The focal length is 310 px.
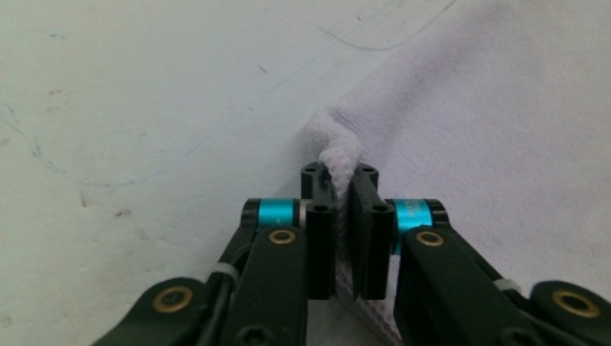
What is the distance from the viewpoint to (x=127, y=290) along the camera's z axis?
0.318ft

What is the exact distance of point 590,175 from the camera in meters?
0.131

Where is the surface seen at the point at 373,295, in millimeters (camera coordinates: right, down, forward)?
(17, 31, 80)

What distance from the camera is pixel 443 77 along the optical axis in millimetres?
150

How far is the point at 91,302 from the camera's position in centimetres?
9.4

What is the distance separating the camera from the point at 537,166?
130 mm

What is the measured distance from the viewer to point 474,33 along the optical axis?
0.168 meters

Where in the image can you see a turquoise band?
(278, 212)

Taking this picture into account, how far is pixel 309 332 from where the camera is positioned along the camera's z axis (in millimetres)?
96

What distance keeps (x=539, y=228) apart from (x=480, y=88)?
0.069 metres

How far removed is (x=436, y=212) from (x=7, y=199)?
13.8 centimetres

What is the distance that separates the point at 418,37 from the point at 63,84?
16.7cm

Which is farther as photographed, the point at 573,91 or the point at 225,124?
the point at 573,91

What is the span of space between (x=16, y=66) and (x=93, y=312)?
0.114 metres

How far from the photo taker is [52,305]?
0.306 feet

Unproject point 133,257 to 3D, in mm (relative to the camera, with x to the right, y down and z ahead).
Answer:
(-56, 27, 101)

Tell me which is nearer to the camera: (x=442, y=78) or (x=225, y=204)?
(x=225, y=204)

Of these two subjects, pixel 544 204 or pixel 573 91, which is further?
pixel 573 91
